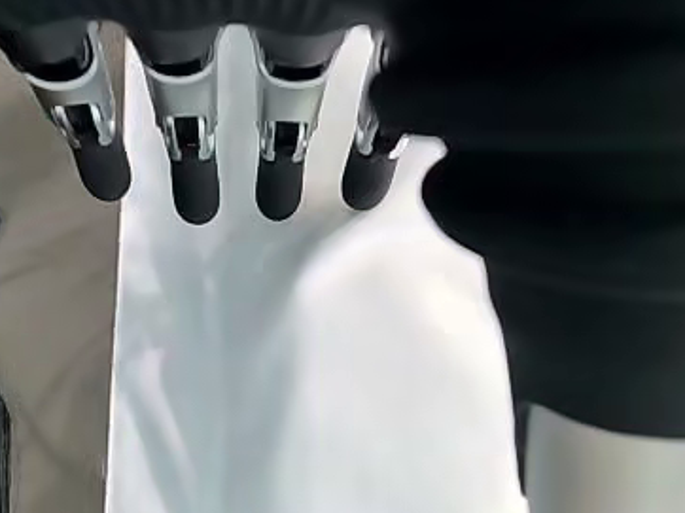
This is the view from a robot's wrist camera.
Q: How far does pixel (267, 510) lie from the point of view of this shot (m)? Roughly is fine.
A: Roughly 0.16m.
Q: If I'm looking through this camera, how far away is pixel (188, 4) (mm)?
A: Somewhere near 80mm.
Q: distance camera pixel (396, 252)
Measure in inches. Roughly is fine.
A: Roughly 7in from the viewpoint.
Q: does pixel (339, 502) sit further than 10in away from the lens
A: no
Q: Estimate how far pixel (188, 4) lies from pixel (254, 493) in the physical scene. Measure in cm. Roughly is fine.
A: I get 13cm.
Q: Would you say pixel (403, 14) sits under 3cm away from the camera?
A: no
